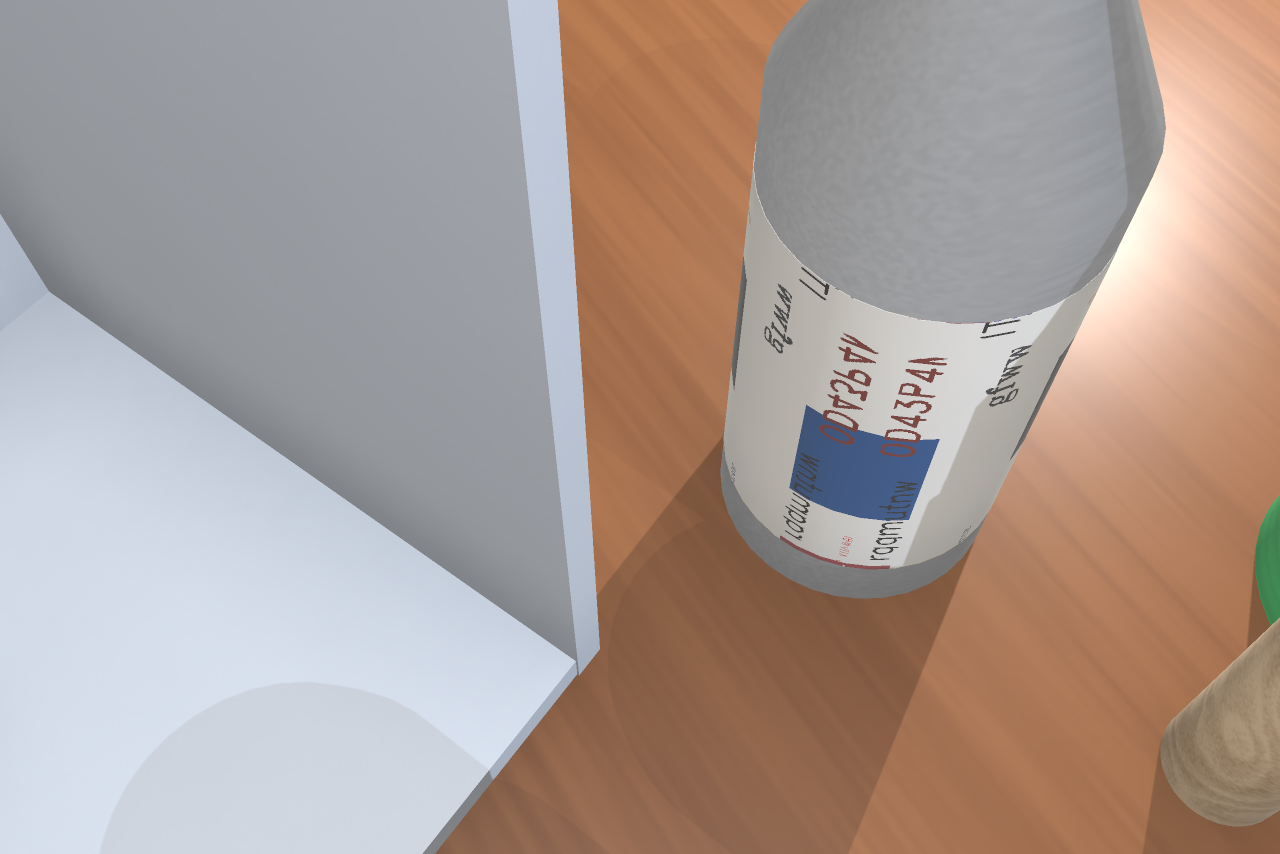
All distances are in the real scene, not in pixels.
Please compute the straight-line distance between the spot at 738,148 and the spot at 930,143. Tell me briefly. Roughly 18.2 centimeters.
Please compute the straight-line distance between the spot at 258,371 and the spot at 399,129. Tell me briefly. Roughly 11.8 centimeters.
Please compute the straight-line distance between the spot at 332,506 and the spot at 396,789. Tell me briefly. Roughly 6.6 centimeters.
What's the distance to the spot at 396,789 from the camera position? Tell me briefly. Depth: 25.4 centimeters.
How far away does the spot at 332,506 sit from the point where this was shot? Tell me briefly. Around 28.7 centimeters.
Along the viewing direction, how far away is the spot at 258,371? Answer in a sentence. The spot at 258,371 sits about 25.9 centimeters away.
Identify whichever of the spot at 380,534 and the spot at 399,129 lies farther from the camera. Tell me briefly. the spot at 380,534
